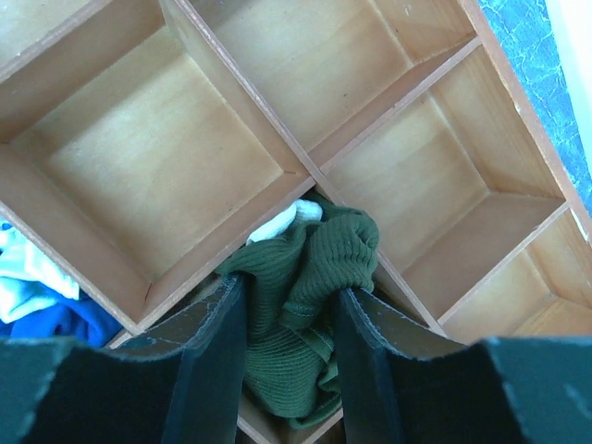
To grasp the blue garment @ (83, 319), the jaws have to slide left.
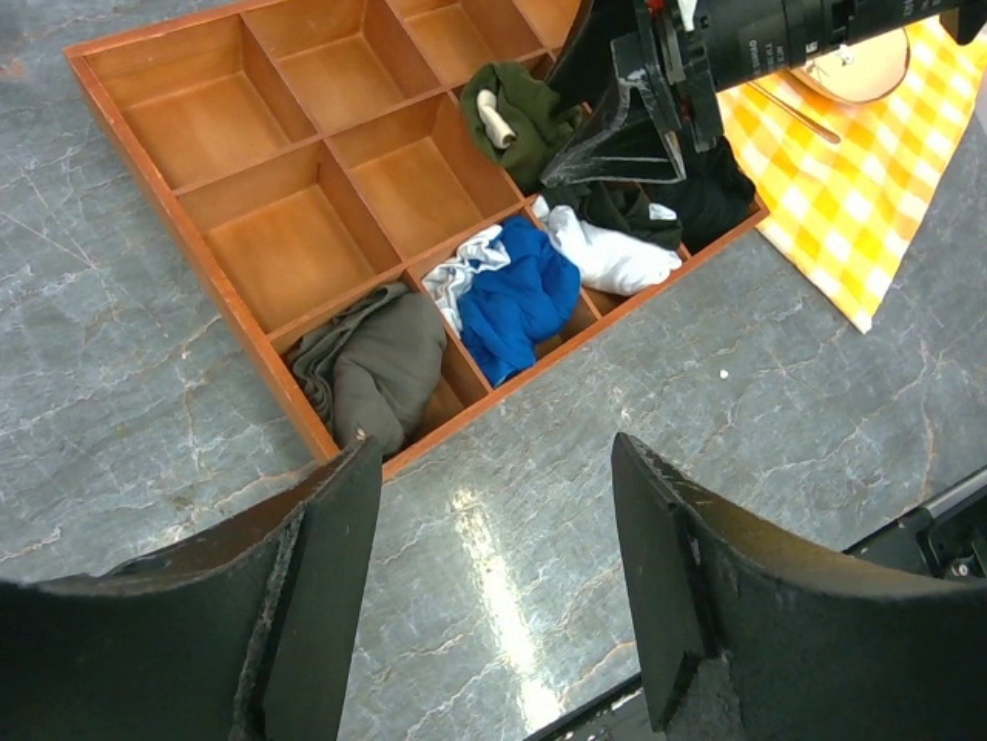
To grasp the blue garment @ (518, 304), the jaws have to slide right.
